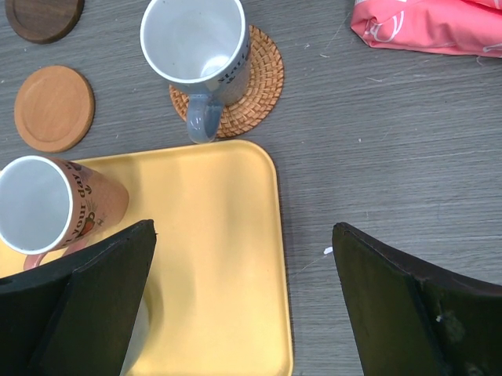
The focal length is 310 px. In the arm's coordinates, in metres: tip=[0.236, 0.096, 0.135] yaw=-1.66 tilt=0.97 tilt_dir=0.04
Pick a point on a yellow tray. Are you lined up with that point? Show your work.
Yellow tray: pixel (216, 290)
Spot straight below the gripper: (271, 223)
Offset right in the picture ≈ -0.050 m
Offset up in the picture ≈ -0.060 m
Picture right, in the arm's axes = (cos(yaw), sin(yaw)) = (cos(-1.66), sin(-1.66)) = (-0.089, -0.996)
Picture up, in the arm's axes = (-sin(yaw), cos(yaw)) = (0.996, -0.089)
Move = offset right · picture right + offset up · picture up = -0.050 · (-0.089, -0.996) + (-0.060) · (0.996, -0.089) = (-0.055, 0.055) m
Goal = tip + move = (0.236, 0.096) + (-0.055, 0.055) = (0.181, 0.151) m
Distance to move = √((-0.055)² + 0.055²) = 0.078 m
Lined up (within 0.02 m)? 0.078 ≥ 0.02, so no
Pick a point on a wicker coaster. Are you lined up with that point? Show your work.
Wicker coaster: pixel (243, 115)
Spot straight below the gripper: (271, 223)
Offset right in the picture ≈ -0.023 m
Offset up in the picture ≈ 0.096 m
Picture right, in the arm's axes = (cos(yaw), sin(yaw)) = (cos(-1.66), sin(-1.66)) = (-0.089, -0.996)
Picture up, in the arm's axes = (-sin(yaw), cos(yaw)) = (0.996, -0.089)
Move = offset right · picture right + offset up · picture up = -0.023 · (-0.089, -0.996) + 0.096 · (0.996, -0.089) = (0.098, 0.014) m
Goal = tip + move = (0.236, 0.096) + (0.098, 0.014) = (0.334, 0.110) m
Distance to move = √(0.098² + 0.014²) = 0.099 m
Lined up (within 0.02 m)? 0.099 ≥ 0.02, so no
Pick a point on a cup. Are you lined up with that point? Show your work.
Cup: pixel (196, 42)
Spot straight below the gripper: (271, 223)
Offset right in the picture ≈ -0.053 m
Offset up in the picture ≈ 0.147 m
Picture right, in the arm's axes = (cos(yaw), sin(yaw)) = (cos(-1.66), sin(-1.66)) = (-0.089, -0.996)
Picture up, in the arm's axes = (-sin(yaw), cos(yaw)) = (0.996, -0.089)
Move = offset right · picture right + offset up · picture up = -0.053 · (-0.089, -0.996) + 0.147 · (0.996, -0.089) = (0.151, 0.040) m
Goal = tip + move = (0.236, 0.096) + (0.151, 0.040) = (0.387, 0.136) m
Distance to move = √(0.151² + 0.040²) = 0.156 m
Lined up (within 0.02 m)? 0.156 ≥ 0.02, so no
